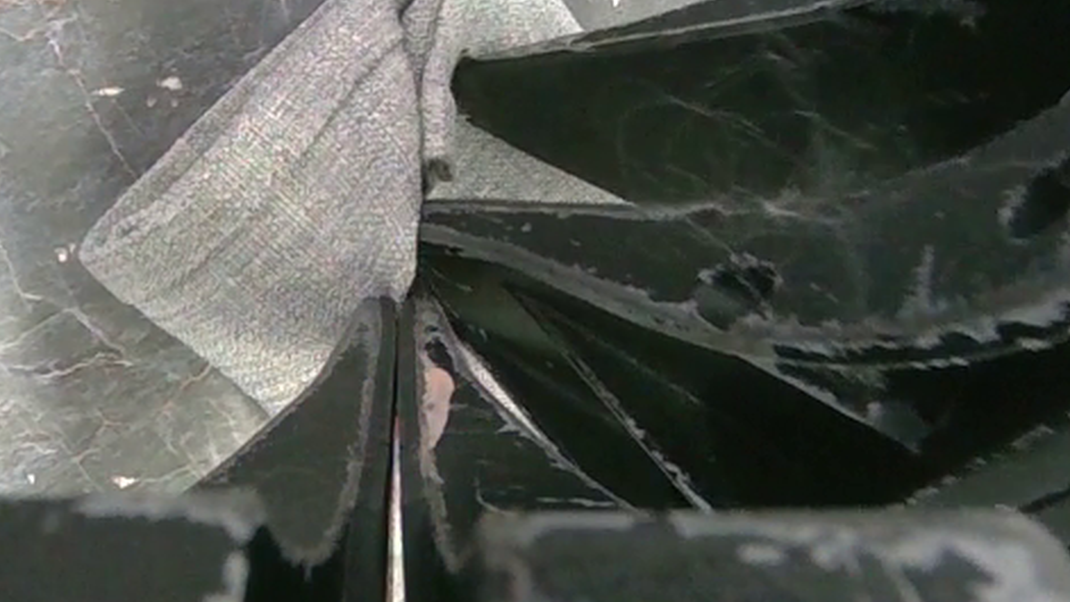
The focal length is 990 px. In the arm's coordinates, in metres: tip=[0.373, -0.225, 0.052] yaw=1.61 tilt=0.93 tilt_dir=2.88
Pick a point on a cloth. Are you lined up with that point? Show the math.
Cloth: at (257, 235)
Where the gripper would land if lowered vertically: (321, 295)
Error right in the picture ≈ -0.020 m
Error up in the picture ≈ 0.013 m
Picture right, in the arm's axes = (cos(yaw), sin(yaw)) = (cos(1.61), sin(1.61)) = (-0.039, 0.999)
Picture up, in the arm's axes = (-sin(yaw), cos(yaw)) = (-0.999, -0.039)
Move = error right × picture right + error up × picture up = -0.020 × (-0.039, 0.999) + 0.013 × (-0.999, -0.039) = (-0.012, -0.020) m
Goal = tip + move = (0.373, -0.225) + (-0.012, -0.020) = (0.361, -0.245) m
Length of the move = √((-0.012)² + (-0.020)²) = 0.023 m
Lined up (within 0.02 m)? 0.023 ≥ 0.02, so no
